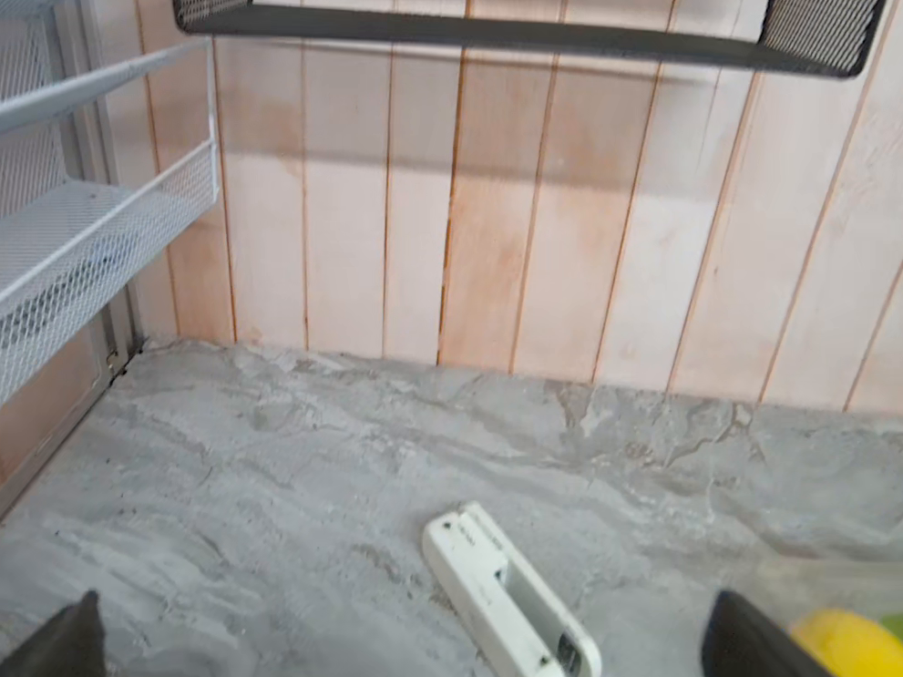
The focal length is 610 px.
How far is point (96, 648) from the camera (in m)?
0.092
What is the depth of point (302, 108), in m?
0.441
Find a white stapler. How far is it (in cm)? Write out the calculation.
Pixel: (509, 610)
Opposite edges: (471, 635), (543, 578)
Apparent size = sqrt((543 - 471)^2 + (635 - 578)^2) = 92 px
Real size: about 4.4 cm
Distance from the camera = focal length * real size / apparent size = 610 * 4.4 / 92 = 29.2 cm
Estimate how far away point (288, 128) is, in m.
0.447
